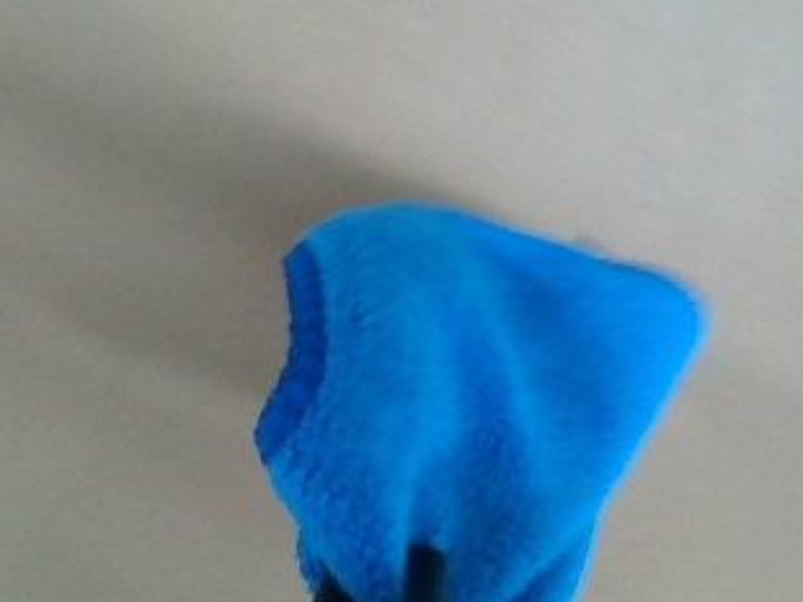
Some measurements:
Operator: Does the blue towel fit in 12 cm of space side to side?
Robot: yes
